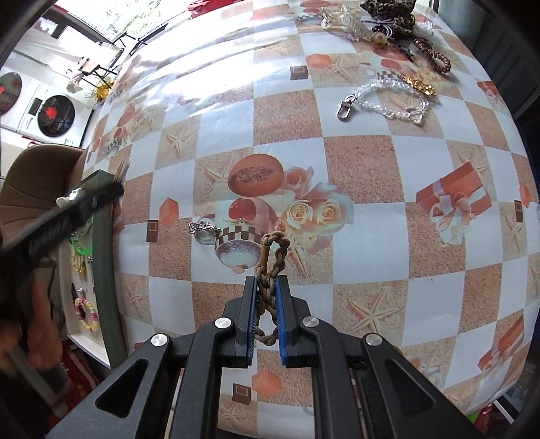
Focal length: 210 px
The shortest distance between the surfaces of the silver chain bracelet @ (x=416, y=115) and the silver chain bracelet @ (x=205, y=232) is 0.155 m.
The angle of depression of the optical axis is 73 degrees.
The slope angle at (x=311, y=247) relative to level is 0 degrees.
